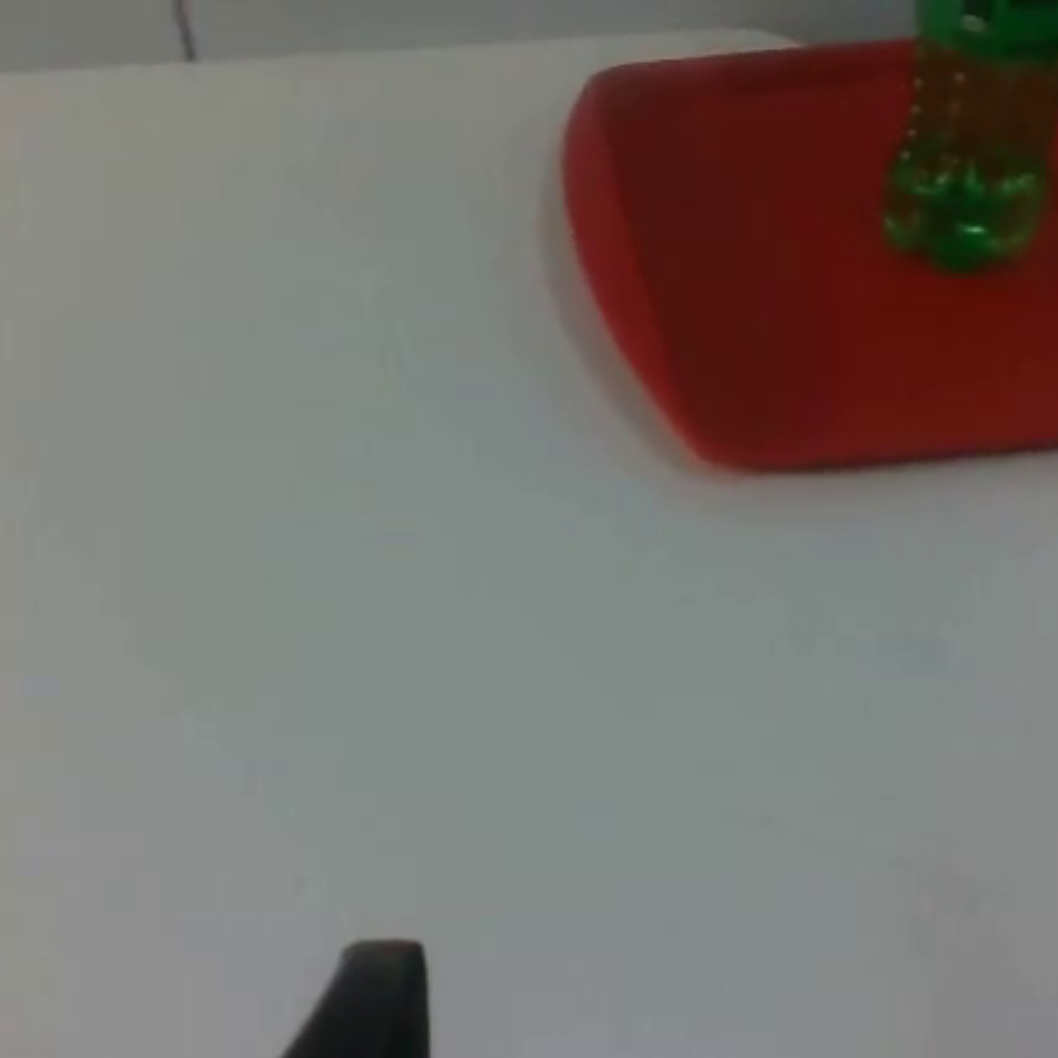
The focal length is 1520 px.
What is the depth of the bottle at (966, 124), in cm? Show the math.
True span ≈ 5.3 cm
Edges: (910, 115), (1052, 140)
Span in pixels = √((1052 − 910)² + (140 − 115)²) = 144 px
Depth = focal length × true span / span in pixels = 1520 × 5.3 / 144 = 55.9 cm
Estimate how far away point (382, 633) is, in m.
0.497
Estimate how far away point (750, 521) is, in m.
0.527
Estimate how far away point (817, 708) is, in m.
0.475
